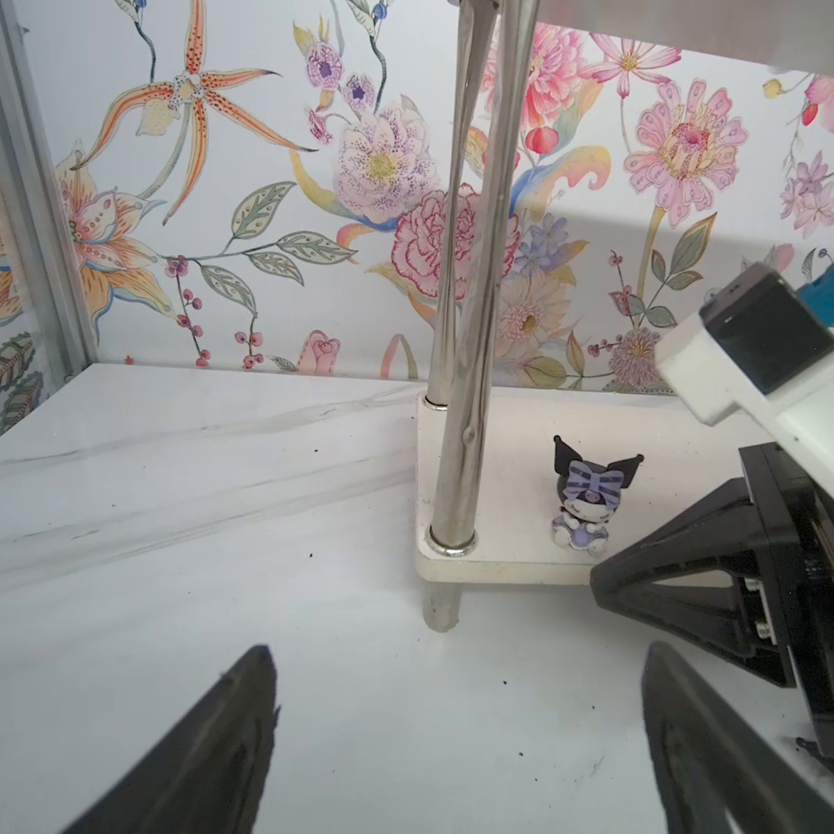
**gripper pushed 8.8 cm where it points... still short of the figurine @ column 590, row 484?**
yep

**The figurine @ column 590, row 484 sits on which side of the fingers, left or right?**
right

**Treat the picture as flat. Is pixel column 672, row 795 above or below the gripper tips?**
below

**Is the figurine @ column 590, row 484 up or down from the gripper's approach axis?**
down

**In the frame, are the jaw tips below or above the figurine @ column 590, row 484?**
below

